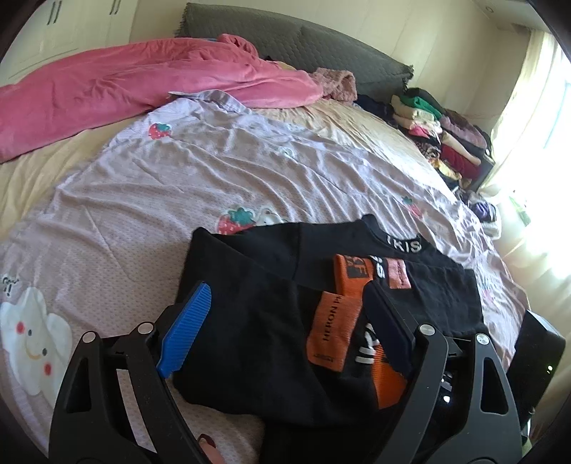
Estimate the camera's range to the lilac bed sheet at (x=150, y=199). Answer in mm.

238

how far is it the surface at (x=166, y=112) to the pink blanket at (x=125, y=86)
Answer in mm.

201

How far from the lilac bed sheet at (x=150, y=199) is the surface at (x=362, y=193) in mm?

359

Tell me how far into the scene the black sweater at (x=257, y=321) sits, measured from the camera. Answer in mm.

172

